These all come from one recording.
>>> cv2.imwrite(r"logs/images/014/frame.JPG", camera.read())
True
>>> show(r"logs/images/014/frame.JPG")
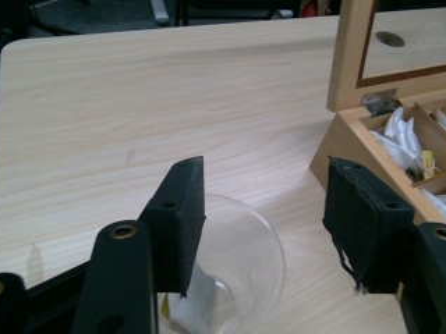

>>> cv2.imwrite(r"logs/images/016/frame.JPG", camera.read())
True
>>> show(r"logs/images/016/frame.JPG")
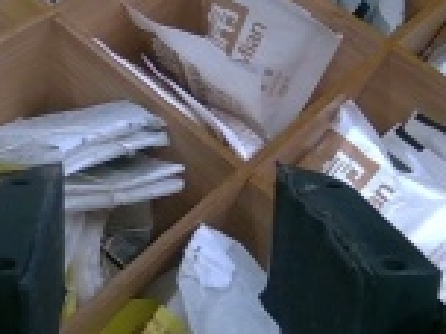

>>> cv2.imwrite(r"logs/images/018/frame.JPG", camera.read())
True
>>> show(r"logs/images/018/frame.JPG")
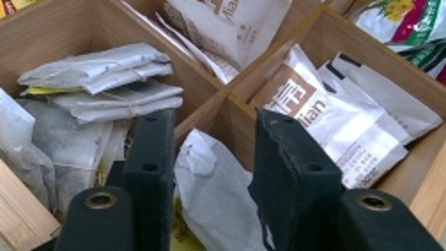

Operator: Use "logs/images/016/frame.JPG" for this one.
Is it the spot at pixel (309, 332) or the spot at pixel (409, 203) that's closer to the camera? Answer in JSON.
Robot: {"value": "spot at pixel (309, 332)"}
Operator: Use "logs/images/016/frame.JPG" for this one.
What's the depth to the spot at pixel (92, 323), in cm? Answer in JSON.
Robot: {"value_cm": 13.1}
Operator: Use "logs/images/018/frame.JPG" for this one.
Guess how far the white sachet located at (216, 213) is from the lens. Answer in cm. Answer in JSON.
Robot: {"value_cm": 10.7}
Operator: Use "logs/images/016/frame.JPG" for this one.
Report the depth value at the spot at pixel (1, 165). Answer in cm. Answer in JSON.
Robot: {"value_cm": 15.1}
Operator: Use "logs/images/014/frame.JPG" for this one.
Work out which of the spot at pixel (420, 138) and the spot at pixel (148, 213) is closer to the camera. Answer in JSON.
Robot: {"value": "spot at pixel (148, 213)"}
